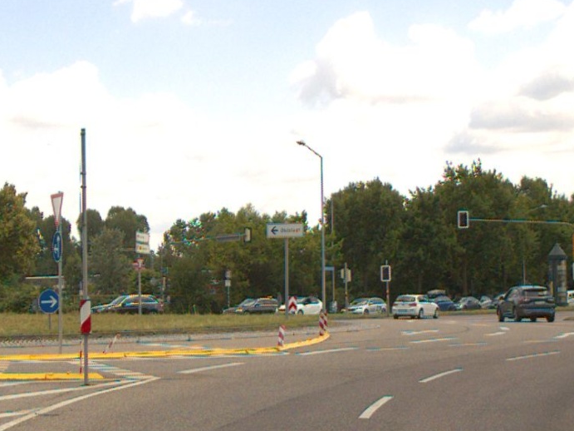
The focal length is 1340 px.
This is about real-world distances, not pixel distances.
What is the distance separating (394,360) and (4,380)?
869 centimetres

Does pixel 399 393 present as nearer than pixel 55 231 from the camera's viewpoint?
Yes

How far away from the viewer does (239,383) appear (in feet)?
67.4

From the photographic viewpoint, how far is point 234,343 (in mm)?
32516

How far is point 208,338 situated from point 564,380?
1358 centimetres

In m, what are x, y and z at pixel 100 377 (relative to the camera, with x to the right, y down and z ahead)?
(-2.98, 2.47, 21.30)

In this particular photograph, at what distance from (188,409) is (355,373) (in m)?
7.29

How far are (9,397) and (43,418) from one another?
2736mm

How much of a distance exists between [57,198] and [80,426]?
1353 cm

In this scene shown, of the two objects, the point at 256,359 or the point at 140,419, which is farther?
the point at 256,359

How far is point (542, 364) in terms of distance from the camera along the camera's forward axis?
25.9 meters

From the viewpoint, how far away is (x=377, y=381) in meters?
21.5

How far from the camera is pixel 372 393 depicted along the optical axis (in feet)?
62.7

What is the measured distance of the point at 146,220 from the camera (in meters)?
77.9

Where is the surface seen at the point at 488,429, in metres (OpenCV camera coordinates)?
(2.21, 2.24, 14.88)

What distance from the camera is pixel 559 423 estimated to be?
15617 mm

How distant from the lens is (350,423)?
15289mm

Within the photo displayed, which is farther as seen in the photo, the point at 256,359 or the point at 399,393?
the point at 256,359

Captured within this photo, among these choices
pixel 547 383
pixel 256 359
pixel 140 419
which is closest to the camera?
pixel 140 419

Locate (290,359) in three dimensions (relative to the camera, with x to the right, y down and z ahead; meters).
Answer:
(0.07, 2.69, 26.30)

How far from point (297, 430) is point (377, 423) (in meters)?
1.29

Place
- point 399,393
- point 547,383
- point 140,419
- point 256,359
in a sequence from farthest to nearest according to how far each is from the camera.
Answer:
point 256,359 > point 547,383 > point 399,393 > point 140,419

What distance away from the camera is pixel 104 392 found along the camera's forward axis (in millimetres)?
18692
